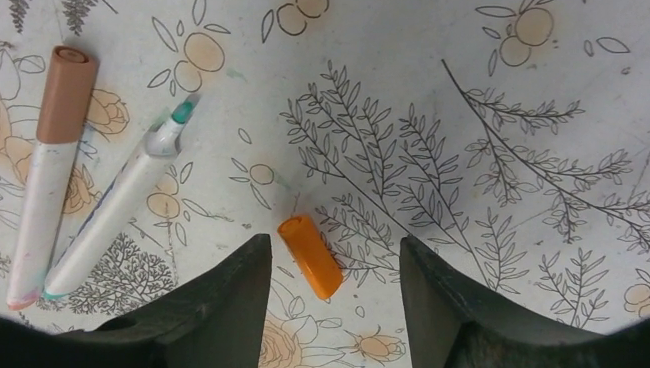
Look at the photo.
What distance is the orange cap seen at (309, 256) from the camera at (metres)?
0.154

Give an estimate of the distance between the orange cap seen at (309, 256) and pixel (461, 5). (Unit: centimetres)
9.3

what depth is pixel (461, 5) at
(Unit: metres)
0.116

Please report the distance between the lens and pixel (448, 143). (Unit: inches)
5.3

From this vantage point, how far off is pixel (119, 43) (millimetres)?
135

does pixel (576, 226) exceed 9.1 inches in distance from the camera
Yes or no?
No

